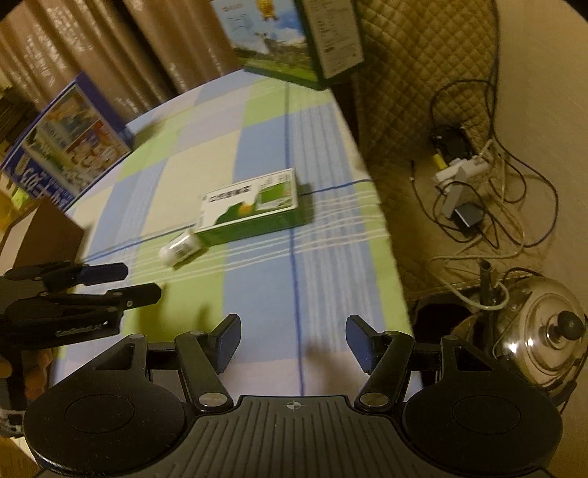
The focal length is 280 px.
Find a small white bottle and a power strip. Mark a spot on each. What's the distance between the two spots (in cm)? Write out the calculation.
Small white bottle: pixel (180, 250), depth ~ 29.2 cm
Power strip: pixel (472, 168), depth ~ 44.4 cm
Difference across the image ~ 51.3 cm
Depth difference = 44.4 - 29.2 = 15.2 cm
Total distance = sqrt(difference across the image**2 + depth difference**2) = sqrt(51.3**2 + 15.2**2) = 53.5 cm
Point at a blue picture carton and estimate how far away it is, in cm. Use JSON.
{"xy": [70, 143], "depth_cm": 39.8}
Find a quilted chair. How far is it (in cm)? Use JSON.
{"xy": [411, 66], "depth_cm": 48.3}
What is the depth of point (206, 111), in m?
0.48
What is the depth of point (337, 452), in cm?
4.1
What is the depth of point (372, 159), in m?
0.70
